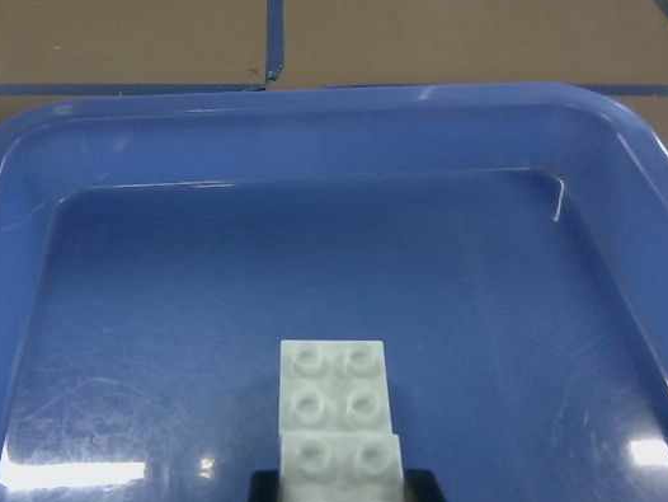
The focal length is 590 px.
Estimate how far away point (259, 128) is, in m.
0.245
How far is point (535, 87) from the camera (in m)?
0.252
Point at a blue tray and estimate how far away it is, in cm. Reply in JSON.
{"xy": [133, 247], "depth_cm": 23.5}
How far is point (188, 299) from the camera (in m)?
0.220
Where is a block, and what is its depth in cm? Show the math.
Position in the image: (330, 380)
Opposite edges: (280, 386), (386, 386)
Size in the image = 386 - 280 = 106 px
Physical size ≈ 3.1 cm
Depth = focal length * physical size / size in the image = 590 * 3.1 / 106 = 17.3 cm
